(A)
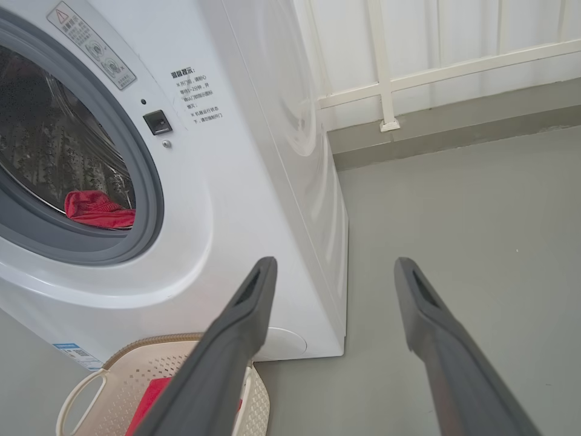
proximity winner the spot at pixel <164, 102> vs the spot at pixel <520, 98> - The spot at pixel <164, 102>.
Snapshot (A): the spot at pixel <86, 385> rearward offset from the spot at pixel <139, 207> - 4.8 inches.
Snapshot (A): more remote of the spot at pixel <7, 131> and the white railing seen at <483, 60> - The white railing seen at <483, 60>.
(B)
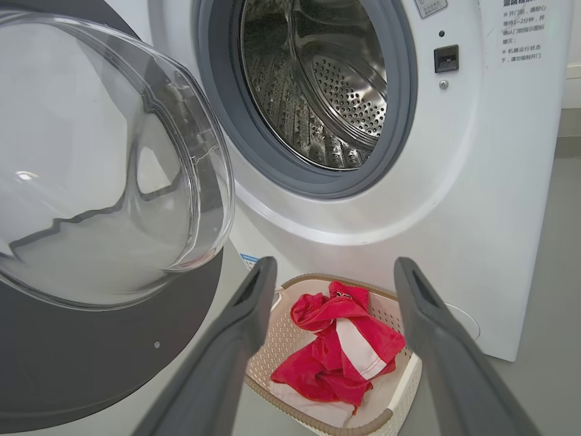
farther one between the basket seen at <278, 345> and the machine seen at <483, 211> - The basket.
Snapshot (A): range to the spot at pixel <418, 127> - 40.3 inches.
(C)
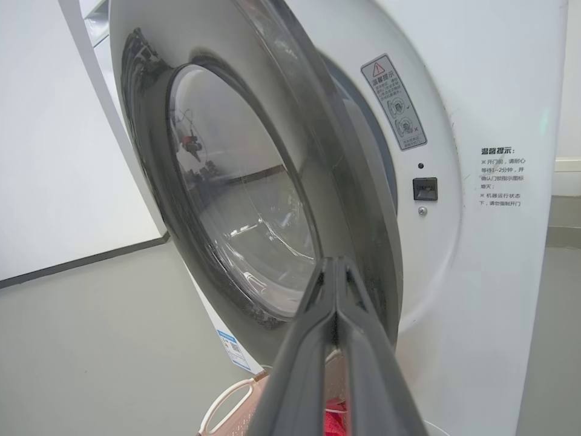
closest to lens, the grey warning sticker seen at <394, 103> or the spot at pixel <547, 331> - The grey warning sticker seen at <394, 103>.
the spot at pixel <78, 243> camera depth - 55.7 inches.
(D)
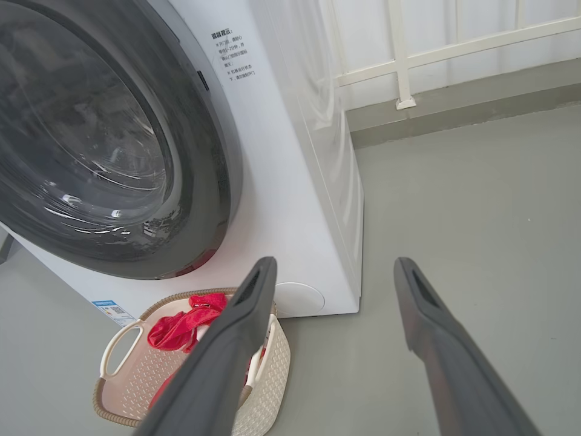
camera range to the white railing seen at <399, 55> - 38.6 inches.
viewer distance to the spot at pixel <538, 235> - 21.5 inches.
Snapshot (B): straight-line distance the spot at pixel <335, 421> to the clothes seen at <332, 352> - 3.9 inches.
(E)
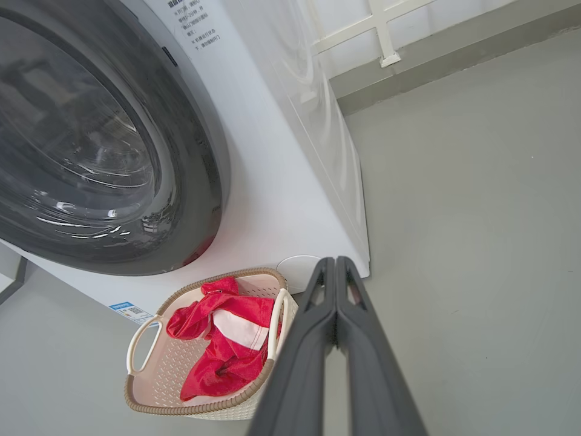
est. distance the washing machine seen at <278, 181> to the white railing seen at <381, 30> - 34.2 inches.
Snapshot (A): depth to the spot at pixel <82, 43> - 11.2 inches.
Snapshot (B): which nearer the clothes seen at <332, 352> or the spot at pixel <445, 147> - The spot at pixel <445, 147>.
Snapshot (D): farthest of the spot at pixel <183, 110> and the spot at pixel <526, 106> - The spot at pixel <526, 106>.
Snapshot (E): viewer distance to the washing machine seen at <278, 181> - 16.4 inches.
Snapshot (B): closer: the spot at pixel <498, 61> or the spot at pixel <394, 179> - The spot at pixel <498, 61>.
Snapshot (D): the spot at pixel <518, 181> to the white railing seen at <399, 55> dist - 23.3 inches.
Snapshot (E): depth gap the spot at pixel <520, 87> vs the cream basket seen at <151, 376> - 7.3 inches.
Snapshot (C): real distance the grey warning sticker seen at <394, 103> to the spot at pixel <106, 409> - 35.7 inches.
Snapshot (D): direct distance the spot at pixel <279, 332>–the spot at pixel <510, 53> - 49.1 inches.
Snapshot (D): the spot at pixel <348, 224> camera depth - 22.2 inches.
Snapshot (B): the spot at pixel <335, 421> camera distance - 17.0 inches.
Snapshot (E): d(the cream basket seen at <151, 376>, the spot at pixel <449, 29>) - 53.5 inches.
